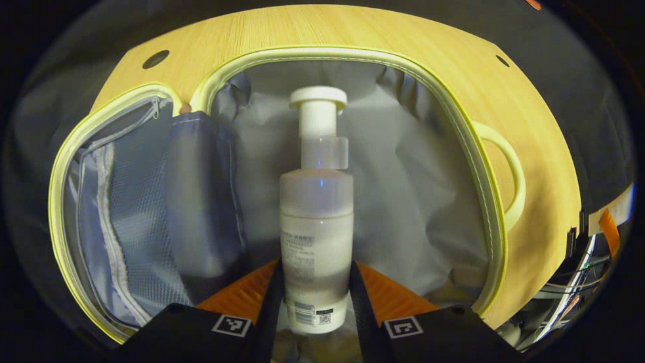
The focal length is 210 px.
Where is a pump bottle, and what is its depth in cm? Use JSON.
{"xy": [315, 230], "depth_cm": 10.6}
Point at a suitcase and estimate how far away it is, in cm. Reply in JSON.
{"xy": [491, 203], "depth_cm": 13.0}
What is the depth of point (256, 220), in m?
0.17
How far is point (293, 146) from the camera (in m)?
0.19
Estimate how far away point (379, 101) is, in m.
0.20
